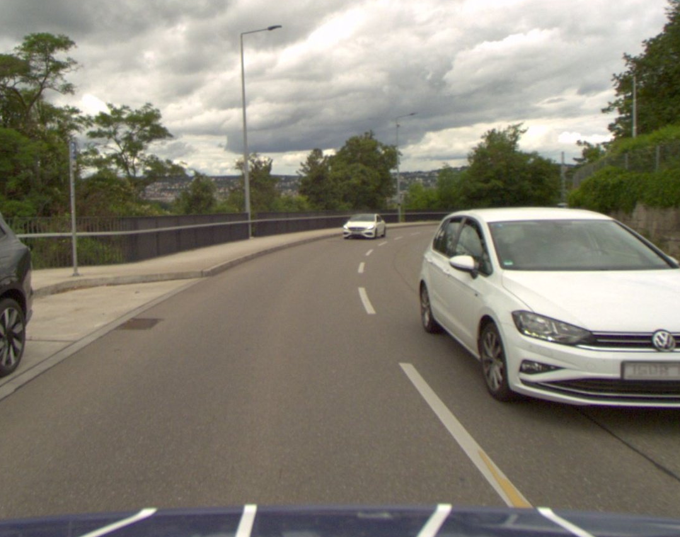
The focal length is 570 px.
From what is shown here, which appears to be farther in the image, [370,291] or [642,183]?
[642,183]

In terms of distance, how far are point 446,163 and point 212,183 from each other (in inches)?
1971

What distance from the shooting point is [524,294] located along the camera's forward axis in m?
5.65

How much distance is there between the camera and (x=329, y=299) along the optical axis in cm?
1080

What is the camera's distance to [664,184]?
65.2 feet

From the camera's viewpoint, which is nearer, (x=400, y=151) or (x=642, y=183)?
(x=642, y=183)

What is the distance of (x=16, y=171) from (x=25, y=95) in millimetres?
3460

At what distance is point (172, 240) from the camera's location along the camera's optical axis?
18582 millimetres

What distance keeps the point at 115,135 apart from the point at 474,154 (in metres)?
55.4

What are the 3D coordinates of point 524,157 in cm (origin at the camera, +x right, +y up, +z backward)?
(2186, 1395, -7431)

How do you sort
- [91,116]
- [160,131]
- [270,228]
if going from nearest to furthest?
[91,116], [160,131], [270,228]

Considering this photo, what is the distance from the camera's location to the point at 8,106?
69.9 ft

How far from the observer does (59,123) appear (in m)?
24.7

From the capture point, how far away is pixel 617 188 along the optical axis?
23495 mm

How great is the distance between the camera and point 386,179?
59.1 metres

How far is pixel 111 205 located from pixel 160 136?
7.40m

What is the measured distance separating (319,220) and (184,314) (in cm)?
3091

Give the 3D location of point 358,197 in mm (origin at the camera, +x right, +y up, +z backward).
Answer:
(1277, 6735, -54322)

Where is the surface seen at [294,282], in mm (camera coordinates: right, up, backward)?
(-1158, -312, -13345)

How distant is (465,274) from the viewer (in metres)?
6.18

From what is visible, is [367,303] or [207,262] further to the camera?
[207,262]

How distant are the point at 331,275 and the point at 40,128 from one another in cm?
1507

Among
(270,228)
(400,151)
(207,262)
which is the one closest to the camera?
(207,262)
